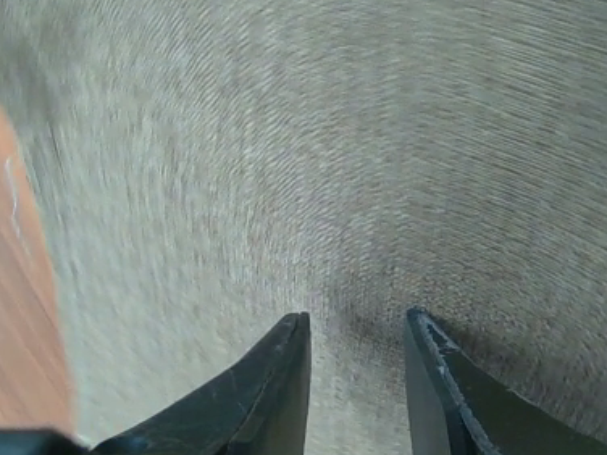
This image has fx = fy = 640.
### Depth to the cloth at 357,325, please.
Its depth is about 6.4 in.

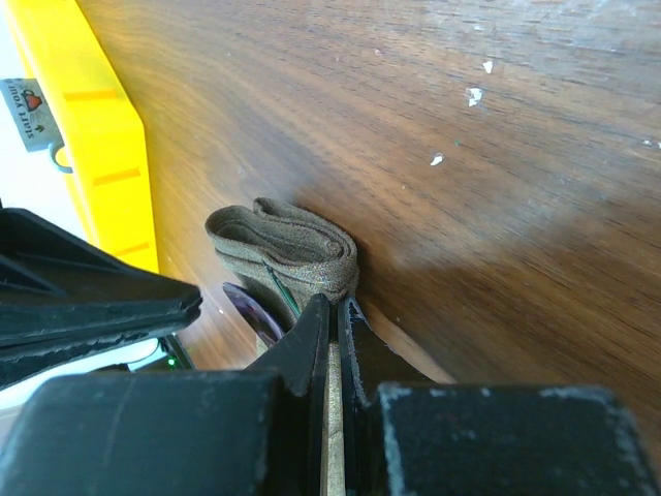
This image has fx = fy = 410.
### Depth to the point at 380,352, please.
Its depth is about 3.6 in.

